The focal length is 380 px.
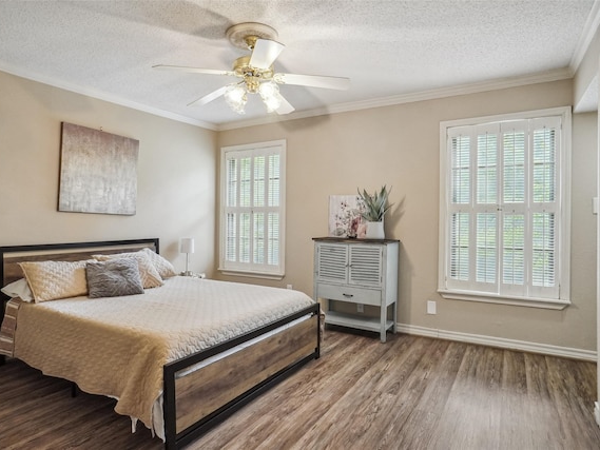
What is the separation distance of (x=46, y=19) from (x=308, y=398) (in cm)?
311

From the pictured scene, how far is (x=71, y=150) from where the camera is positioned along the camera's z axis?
143 inches

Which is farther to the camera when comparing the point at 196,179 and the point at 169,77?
the point at 196,179

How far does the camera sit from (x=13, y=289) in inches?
120

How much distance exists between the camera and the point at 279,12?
2423 mm

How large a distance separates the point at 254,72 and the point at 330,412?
7.63 feet

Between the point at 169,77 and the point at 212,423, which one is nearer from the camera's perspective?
the point at 212,423

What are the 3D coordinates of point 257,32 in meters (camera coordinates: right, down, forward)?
(-0.29, -1.33, 2.63)

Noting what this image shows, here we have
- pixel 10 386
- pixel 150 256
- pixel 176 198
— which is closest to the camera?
pixel 10 386

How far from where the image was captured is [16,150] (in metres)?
3.25

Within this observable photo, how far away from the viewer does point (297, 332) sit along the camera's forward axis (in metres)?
3.11

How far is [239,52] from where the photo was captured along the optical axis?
302cm

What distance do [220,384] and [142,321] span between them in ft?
2.03

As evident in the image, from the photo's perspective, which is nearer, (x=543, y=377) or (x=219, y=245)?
(x=543, y=377)

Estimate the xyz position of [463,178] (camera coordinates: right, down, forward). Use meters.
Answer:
(1.63, -0.46, 3.88)

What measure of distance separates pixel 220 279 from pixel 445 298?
117 inches

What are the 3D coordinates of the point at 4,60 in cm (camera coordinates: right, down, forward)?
(-246, -137, 312)

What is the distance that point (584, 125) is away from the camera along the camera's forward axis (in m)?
3.39

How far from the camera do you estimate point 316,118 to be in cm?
469

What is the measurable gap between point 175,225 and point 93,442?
3.05m

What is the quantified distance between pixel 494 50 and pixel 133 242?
12.8 ft

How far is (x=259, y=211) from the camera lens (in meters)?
5.11

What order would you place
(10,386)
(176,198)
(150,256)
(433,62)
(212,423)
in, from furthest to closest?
(176,198)
(150,256)
(433,62)
(10,386)
(212,423)
